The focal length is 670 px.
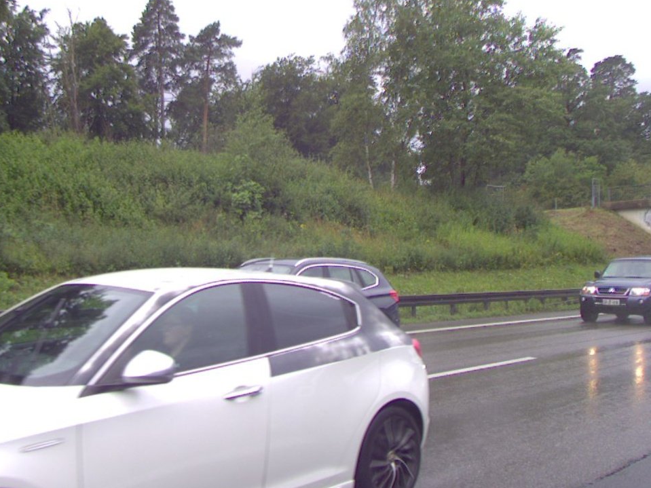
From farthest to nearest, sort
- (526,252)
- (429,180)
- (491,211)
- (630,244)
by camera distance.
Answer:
(630,244) → (429,180) → (491,211) → (526,252)

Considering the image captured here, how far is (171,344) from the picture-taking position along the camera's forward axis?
449 cm

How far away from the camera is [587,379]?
9322 millimetres

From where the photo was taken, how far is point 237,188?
882 inches

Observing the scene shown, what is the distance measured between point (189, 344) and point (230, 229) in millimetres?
16399

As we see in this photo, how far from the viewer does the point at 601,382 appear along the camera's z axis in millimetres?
9223

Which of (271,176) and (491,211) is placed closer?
(271,176)

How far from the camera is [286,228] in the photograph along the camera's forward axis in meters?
22.5

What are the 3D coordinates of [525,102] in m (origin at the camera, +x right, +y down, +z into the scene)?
(9.88, -6.85, 36.27)

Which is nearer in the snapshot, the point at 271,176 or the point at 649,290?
the point at 649,290

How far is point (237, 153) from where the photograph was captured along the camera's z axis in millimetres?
23558

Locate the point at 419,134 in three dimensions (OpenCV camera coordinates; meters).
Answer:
(5.10, -5.84, 38.88)

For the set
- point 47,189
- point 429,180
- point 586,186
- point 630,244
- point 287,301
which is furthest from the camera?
point 586,186

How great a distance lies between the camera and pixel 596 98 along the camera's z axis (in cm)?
8174

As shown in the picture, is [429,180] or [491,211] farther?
[429,180]

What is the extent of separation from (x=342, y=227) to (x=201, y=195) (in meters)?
4.92

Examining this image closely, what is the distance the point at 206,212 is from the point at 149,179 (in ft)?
7.17

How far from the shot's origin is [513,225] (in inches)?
1331

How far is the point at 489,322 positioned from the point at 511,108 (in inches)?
760

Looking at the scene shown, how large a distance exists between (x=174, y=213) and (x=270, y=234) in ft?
10.6

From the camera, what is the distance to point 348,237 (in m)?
21.4

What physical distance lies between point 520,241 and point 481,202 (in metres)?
4.22

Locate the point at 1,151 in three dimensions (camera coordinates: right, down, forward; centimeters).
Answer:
(-950, -265, 1868)
